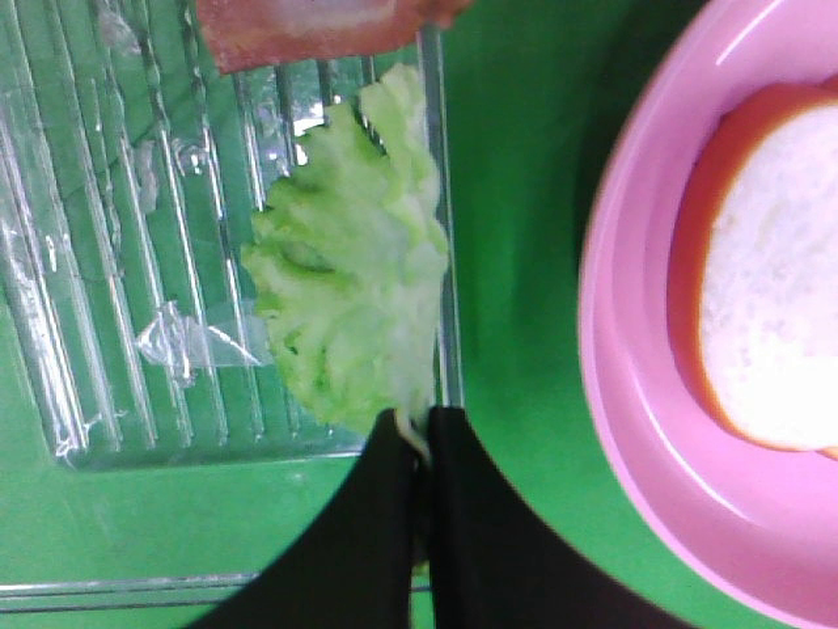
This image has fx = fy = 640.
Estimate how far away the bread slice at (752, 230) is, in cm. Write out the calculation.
True size ≈ 8.9 cm
Edge pixels: (752, 96), (752, 440)
Size in the image = 440 - 96 = 344 px
Depth = focal length * true size / size in the image = 640 * 8.9 / 344 = 16.6 cm
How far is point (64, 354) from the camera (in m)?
0.190
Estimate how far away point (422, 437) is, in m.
0.106
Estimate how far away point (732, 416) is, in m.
0.171
